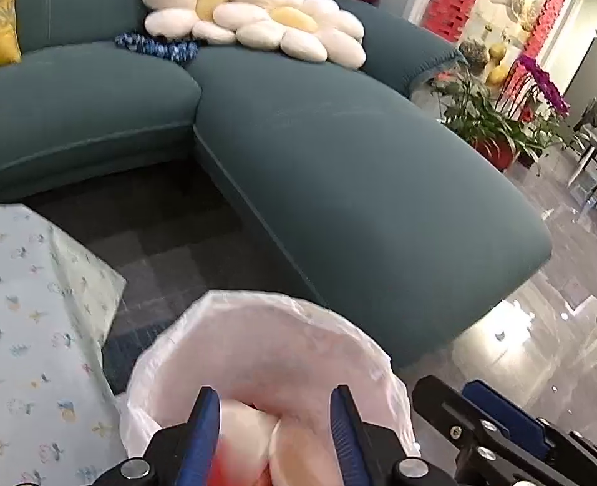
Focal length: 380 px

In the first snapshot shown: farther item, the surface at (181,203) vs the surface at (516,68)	the surface at (516,68)
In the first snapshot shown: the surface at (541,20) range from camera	193.6 cm
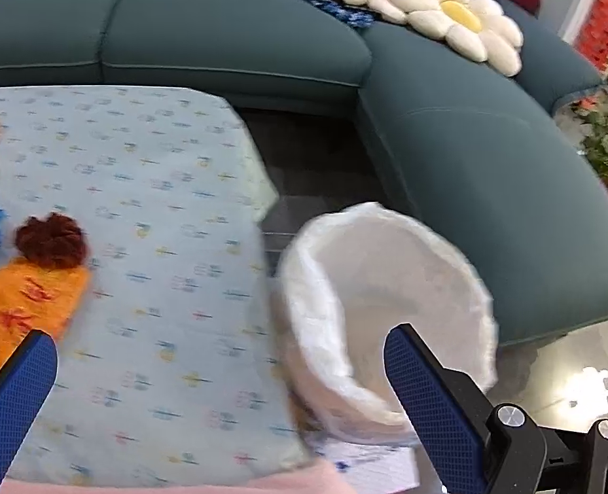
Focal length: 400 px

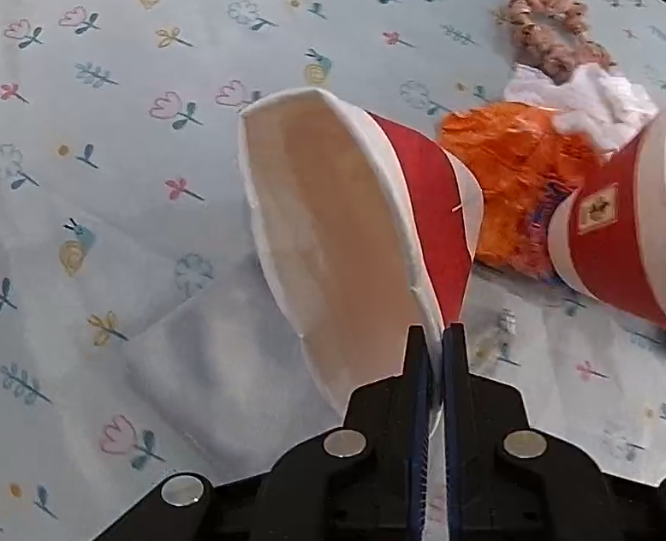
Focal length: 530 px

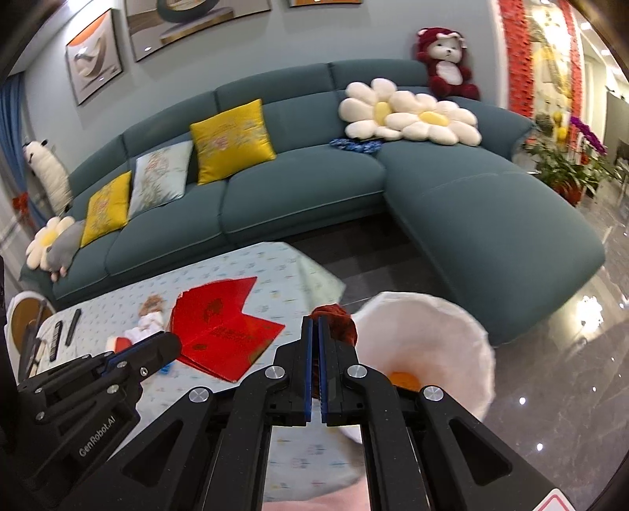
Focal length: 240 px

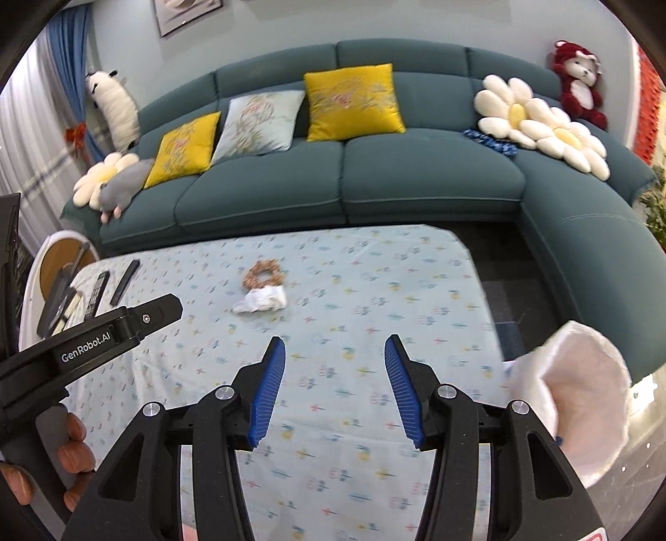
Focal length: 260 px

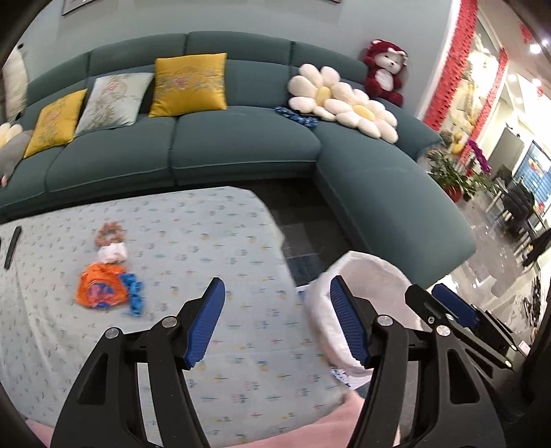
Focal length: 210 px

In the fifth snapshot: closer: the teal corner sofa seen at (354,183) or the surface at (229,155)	the teal corner sofa seen at (354,183)
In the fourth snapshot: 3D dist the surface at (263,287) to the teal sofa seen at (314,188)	55.6 cm
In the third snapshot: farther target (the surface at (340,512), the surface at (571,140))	the surface at (571,140)
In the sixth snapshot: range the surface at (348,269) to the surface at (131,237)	47.6 cm
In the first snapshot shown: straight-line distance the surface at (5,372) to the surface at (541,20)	307.8 cm
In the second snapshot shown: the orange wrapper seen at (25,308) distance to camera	27.7 cm
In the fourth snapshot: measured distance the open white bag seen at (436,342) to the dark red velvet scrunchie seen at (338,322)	36.4 cm
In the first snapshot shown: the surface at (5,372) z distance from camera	25.6 cm
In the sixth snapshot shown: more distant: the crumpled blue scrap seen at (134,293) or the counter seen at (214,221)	the counter
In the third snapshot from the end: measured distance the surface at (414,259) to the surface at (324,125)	87.6 cm
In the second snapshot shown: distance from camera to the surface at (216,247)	41.4 cm
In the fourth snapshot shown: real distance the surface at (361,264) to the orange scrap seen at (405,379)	70.2 cm
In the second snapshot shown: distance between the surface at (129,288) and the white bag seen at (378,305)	34.7 cm
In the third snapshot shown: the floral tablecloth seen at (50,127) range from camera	20.0 cm
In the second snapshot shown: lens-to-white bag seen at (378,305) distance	57.0 cm
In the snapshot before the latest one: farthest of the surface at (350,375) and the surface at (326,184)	the surface at (326,184)
